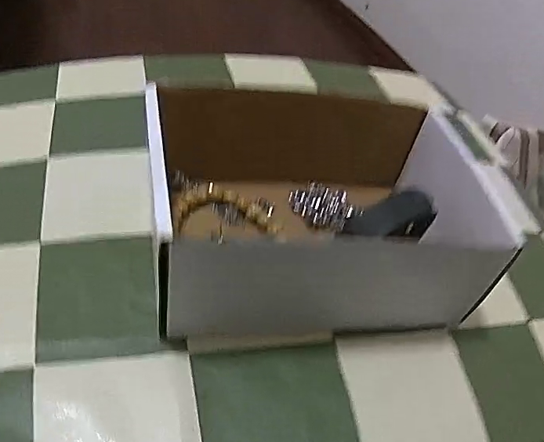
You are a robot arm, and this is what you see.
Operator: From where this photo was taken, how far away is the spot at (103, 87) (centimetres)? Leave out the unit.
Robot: 38.2
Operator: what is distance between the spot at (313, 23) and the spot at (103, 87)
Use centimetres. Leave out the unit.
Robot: 160.9
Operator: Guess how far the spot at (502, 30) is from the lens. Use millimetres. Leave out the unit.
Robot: 1072
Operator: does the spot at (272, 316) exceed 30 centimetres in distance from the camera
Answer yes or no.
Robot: No
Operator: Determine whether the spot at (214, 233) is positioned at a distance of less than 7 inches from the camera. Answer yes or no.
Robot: No
